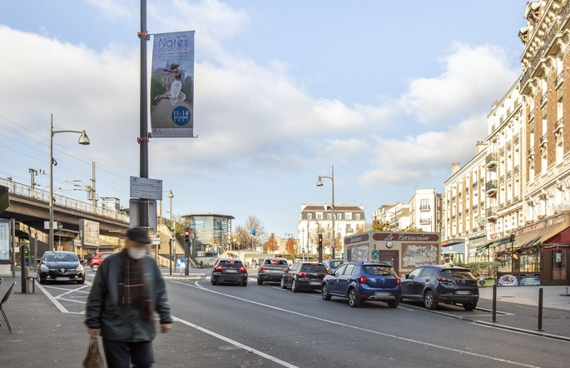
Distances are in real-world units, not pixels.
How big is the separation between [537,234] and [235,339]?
31.9 meters

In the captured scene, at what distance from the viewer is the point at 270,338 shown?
1153cm

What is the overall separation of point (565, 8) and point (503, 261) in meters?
22.4

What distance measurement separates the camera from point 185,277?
36.2 m

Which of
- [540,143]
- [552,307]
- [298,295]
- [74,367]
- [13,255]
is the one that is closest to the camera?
[74,367]

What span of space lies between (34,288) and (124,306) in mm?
20421

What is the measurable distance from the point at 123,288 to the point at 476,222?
6556 cm

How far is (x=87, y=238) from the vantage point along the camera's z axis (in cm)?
6075

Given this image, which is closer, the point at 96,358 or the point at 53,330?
the point at 96,358

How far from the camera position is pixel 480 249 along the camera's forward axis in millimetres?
55261

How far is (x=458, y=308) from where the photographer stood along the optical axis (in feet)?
68.3

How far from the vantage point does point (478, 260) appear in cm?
6345

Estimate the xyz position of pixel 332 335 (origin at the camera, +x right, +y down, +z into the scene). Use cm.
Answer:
(97, 309, 1219)

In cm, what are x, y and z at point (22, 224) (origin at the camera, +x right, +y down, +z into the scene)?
(-2851, 439, 6482)

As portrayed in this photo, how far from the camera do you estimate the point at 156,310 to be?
214 inches

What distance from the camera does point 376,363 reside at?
908 centimetres

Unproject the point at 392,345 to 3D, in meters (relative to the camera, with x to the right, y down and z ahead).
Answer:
(1.97, 2.96, 10.91)

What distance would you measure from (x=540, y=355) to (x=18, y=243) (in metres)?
53.9

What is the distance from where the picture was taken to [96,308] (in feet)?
17.2

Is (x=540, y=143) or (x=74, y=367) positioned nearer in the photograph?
(x=74, y=367)

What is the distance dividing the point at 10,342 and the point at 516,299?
1987cm

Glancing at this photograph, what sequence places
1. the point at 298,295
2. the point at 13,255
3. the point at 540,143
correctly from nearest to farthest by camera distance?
1. the point at 298,295
2. the point at 13,255
3. the point at 540,143

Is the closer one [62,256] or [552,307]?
[552,307]
